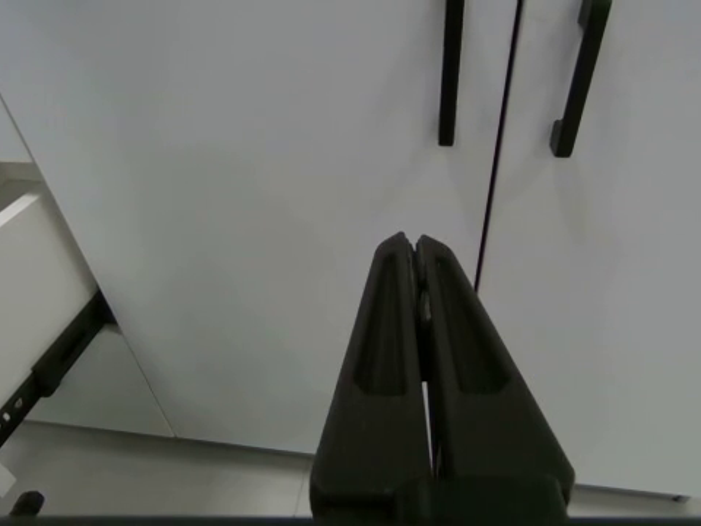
Pixel [560, 180] is at a depth of 360 millimeters.
Measured from the camera, pixel [178, 154] is 397 millimeters away.
The image puts pixel [259, 314] at a depth of 503 millimeters.
The camera's distance to pixel [8, 244] comes out to 440 millimeters.
